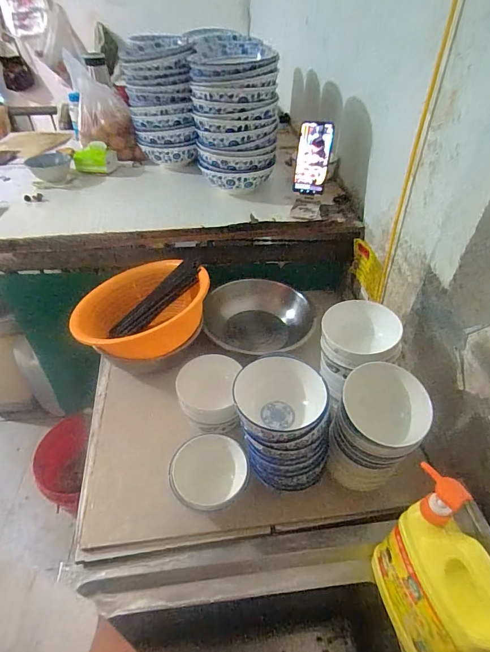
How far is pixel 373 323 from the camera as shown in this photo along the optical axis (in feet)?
2.07

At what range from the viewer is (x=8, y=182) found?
1.50 m

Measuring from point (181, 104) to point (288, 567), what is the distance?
43.32 inches

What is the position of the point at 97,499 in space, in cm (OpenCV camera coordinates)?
(-24.6, 29.0, 61.3)

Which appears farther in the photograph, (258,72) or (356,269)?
(356,269)

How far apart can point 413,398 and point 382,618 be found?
444mm

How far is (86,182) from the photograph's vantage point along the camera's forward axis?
1.09m

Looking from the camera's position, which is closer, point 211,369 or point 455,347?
point 455,347

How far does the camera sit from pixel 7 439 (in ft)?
5.26

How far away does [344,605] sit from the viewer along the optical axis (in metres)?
0.68

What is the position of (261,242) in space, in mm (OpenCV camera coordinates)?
(42, -221, 967)

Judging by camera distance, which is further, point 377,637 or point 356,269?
point 356,269

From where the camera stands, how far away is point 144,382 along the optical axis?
795 millimetres

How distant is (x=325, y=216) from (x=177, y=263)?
386mm

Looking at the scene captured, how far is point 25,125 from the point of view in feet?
7.00

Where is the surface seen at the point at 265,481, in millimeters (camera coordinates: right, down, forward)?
(32, 240, 567)

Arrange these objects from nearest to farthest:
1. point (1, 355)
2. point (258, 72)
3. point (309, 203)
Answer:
point (258, 72) < point (309, 203) < point (1, 355)

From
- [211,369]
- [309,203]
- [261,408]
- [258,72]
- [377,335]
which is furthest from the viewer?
[309,203]

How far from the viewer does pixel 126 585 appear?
21.40 inches

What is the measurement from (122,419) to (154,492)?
17.5 cm

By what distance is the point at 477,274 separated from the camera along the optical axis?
21.03 inches

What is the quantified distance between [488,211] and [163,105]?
882 millimetres

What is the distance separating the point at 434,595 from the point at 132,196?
1095 mm
